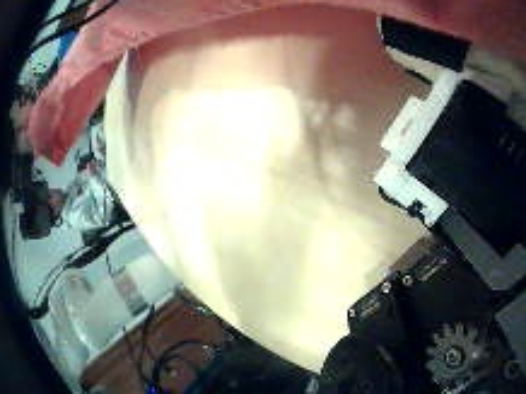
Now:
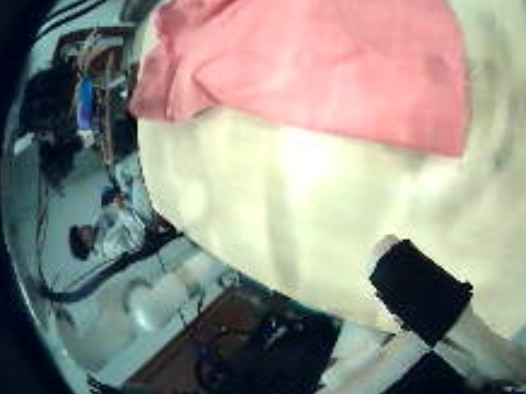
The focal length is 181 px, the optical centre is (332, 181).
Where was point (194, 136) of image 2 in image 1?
[143, 76]
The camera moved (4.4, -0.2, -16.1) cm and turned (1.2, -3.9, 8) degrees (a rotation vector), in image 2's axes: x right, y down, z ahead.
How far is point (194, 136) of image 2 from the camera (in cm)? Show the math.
In image 1: (143, 76)
Lens distortion: too large to triangulate
Depth ≈ 31.2 cm
